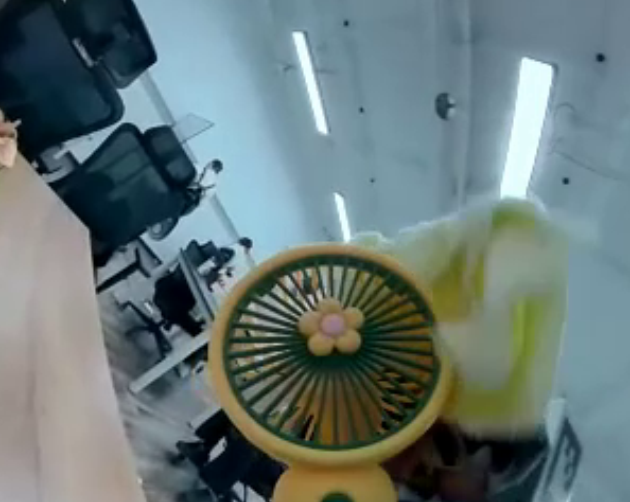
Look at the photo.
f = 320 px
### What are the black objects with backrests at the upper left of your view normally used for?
Sitting on

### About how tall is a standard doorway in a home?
About 2 meters

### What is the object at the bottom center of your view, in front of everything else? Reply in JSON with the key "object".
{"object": "small fan"}

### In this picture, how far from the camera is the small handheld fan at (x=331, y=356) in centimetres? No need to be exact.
10

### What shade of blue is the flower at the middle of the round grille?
It isn't blue; it's yellow-orange with a pink center.

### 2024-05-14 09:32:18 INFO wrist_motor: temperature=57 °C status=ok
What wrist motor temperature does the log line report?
57 °C

